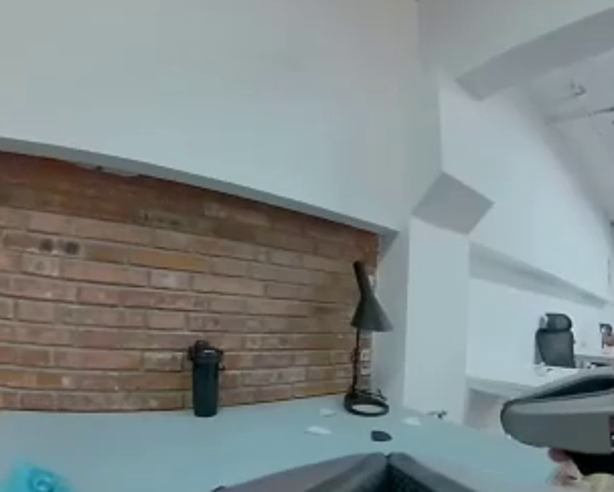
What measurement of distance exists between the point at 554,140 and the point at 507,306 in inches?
82.02

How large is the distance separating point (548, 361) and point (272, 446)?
264.5cm

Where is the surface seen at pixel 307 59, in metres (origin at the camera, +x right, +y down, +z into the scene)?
(-0.024, -0.678, 1.074)

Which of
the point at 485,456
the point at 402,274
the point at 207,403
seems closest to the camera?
the point at 485,456

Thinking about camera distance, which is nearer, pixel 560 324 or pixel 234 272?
pixel 234 272

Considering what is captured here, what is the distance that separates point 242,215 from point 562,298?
3423 mm

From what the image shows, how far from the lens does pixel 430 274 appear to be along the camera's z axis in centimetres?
115.5

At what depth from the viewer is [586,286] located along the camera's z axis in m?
2.70

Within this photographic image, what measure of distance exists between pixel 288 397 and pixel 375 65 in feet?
4.54

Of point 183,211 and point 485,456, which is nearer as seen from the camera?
point 485,456

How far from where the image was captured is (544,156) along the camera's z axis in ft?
7.61

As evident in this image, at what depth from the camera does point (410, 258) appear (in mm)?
1118

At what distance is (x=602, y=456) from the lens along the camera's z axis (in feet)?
0.35

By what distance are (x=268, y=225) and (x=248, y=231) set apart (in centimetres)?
7.5

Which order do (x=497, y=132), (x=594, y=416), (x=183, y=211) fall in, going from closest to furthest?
(x=594, y=416), (x=183, y=211), (x=497, y=132)

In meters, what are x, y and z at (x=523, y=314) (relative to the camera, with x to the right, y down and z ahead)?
(1.754, 0.525, 2.040)

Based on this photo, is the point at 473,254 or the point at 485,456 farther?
the point at 473,254

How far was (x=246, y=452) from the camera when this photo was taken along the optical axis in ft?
1.94

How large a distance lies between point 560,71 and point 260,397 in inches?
122.77

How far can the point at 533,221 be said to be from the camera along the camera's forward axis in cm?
198.1

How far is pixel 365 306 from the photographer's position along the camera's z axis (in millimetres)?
983

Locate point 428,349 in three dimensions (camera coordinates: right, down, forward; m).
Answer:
(0.471, 0.405, 1.088)

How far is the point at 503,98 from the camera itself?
2018 mm
